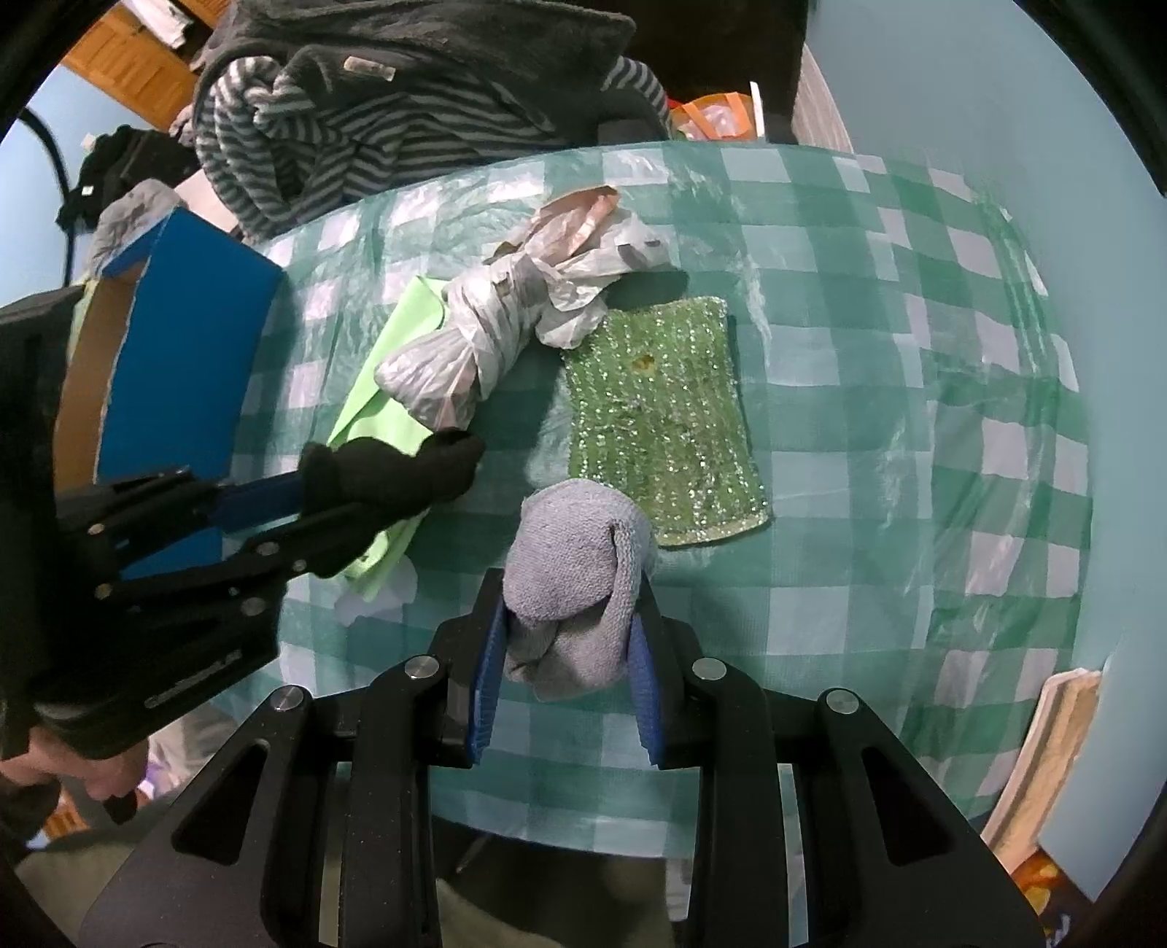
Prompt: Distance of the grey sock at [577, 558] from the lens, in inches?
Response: about 4.0 inches

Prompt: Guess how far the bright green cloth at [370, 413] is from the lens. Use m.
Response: about 0.226 meters

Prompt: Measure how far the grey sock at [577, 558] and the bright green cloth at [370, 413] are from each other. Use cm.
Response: about 17.2 centimeters

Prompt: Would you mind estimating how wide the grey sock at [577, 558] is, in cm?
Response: about 3.2 centimeters

